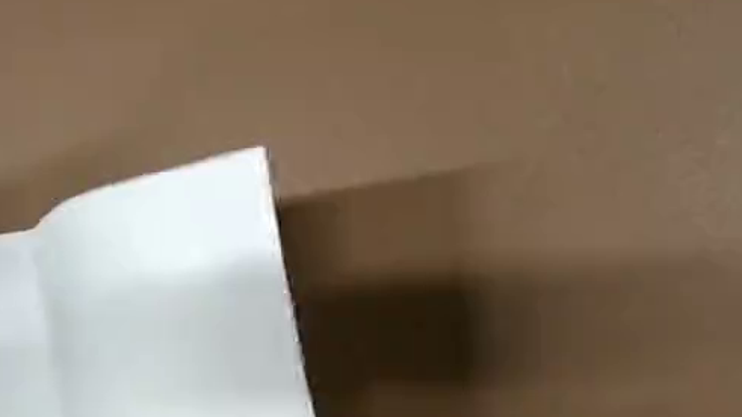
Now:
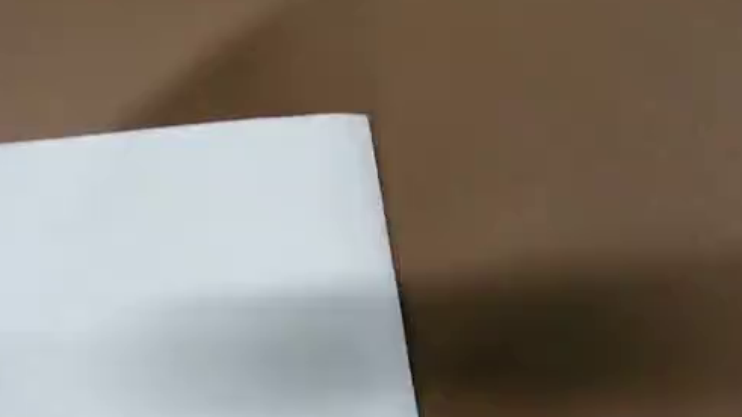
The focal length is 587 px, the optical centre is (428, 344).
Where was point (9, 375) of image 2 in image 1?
out of view
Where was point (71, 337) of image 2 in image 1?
out of view
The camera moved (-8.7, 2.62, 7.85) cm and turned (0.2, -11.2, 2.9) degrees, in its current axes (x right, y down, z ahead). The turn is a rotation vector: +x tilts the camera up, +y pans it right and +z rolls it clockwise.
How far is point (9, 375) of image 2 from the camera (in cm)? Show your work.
In image 1: out of view, so can't triangulate
Depth by eye ≈ 15.9 cm
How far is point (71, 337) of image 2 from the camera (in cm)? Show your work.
In image 1: out of view, so can't triangulate
Depth by eye ≈ 15.8 cm
